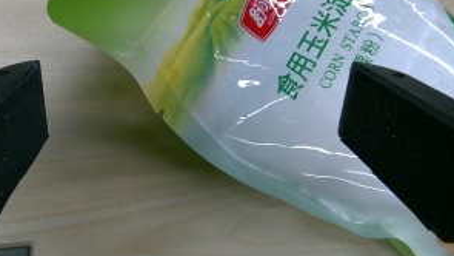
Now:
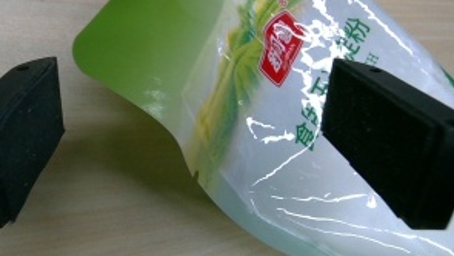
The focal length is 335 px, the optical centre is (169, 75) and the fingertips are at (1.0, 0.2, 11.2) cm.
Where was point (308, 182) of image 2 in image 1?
[288, 128]
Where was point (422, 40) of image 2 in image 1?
out of view
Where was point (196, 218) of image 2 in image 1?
[187, 166]
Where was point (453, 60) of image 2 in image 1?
out of view
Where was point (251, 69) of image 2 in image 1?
[230, 24]
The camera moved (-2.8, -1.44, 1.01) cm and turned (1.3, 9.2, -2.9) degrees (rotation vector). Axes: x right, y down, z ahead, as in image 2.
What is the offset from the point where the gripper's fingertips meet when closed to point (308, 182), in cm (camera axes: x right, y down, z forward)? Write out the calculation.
Same point in image 1: (288, 128)
Lens distortion: small
With the camera's turn undone = (288, 128) rotated by (-1.3, -9.2, 2.9) degrees = (228, 138)
Disparity in x = 228 - 308 = -80 px
Pixels from centre = 228 - 169 = 59 px
Depth = (focal length * move right - pixels from centre * move ahead) / disparity = (335 * (-2.8) - 59 * 1.01) / (-80) = (-938 - 59.59) / (-80) = -997.59 / (-80) = 12.5 cm
Right of the camera = (x - centre x) * depth / focal length = (308 - 169) * 12.5 / 335 = 5.2 cm
Down from the camera = (y - centre y) * depth / focal length = (182 - 75) * 12.5 / 335 = 4.0 cm
From the fingertips = (right, down, depth) - fingertips = (5.2, 4.0, 12.5) - (1.0, 0.2, 11.2) = (4.2, 3.8, 1.3) cm
Between the fingers? no
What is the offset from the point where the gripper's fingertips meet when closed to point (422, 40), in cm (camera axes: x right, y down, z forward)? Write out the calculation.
Same point in image 1: out of view, so can't triangulate
Estimated depth: about 23.5 cm
Right of the camera: about 18.0 cm
Down from the camera: about -2.5 cm
From the fingertips = (right, down, depth) - fingertips = (18.0, -2.5, 23.5) - (1.0, 0.2, 11.2) = (17.0, -2.7, 12.3) cm
Between the fingers? no
